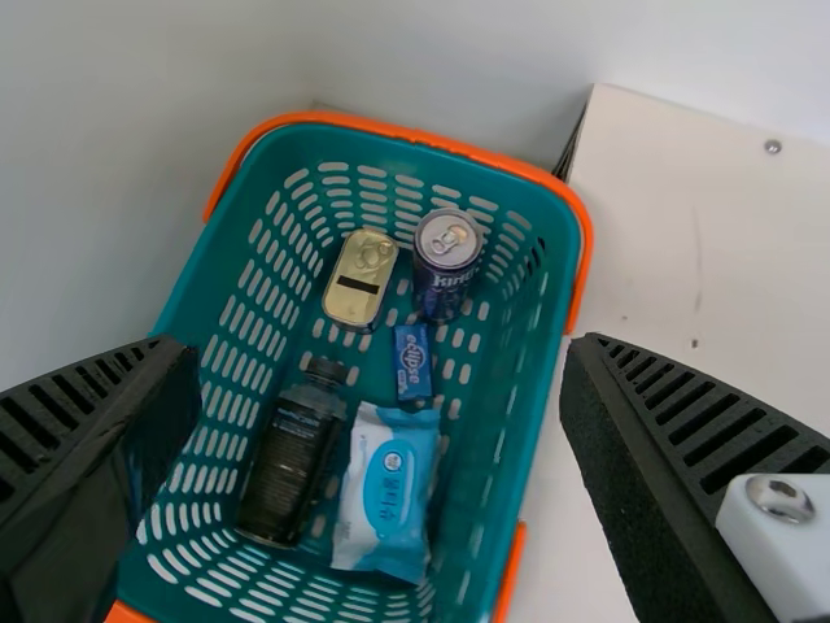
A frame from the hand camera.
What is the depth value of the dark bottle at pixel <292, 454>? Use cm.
Roughly 43.4 centimetres.

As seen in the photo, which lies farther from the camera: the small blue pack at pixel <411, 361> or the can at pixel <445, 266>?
It would be the small blue pack.

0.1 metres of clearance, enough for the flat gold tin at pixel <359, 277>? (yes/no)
yes

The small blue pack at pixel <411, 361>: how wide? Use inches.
I'd estimate 1.4 inches.

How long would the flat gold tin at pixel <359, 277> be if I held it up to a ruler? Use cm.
About 10.2 centimetres, I think.

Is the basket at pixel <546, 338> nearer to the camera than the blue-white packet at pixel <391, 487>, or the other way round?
The basket is nearer.

